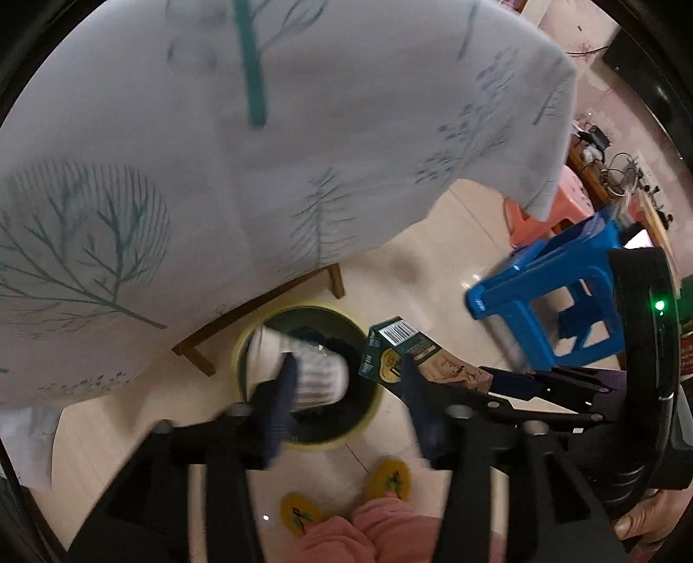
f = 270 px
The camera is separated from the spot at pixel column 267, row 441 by 70 mm.
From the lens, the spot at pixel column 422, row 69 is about 80 mm away.
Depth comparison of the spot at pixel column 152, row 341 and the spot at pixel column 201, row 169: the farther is the spot at pixel column 152, row 341.
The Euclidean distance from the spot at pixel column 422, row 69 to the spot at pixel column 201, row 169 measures 97 mm.
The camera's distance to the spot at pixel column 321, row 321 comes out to 501 mm.
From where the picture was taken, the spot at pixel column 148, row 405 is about 498 mm away.
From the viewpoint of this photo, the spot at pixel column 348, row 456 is 548 mm away.
